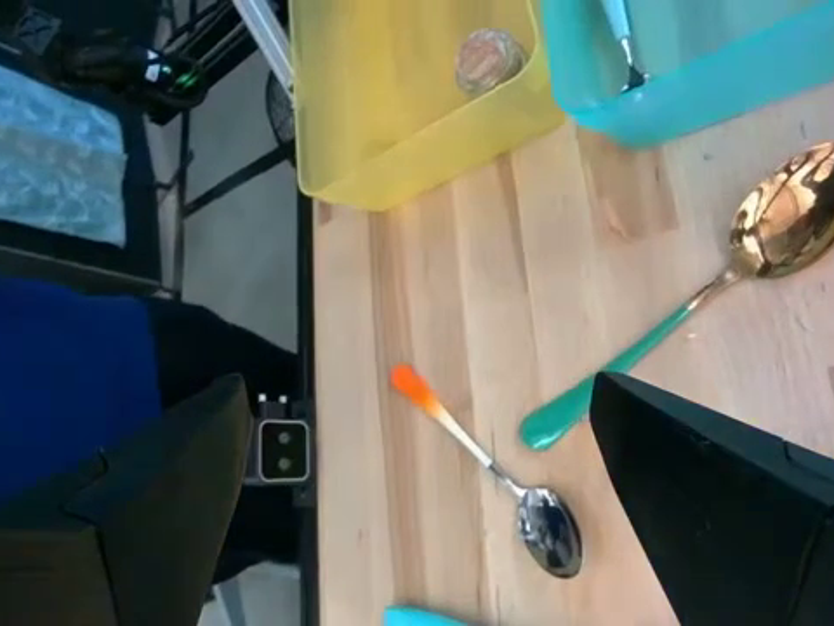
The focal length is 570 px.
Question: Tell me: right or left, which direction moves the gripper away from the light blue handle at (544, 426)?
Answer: left

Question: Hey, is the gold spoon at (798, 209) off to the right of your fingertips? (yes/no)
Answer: yes

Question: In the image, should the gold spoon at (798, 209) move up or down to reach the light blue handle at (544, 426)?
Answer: down

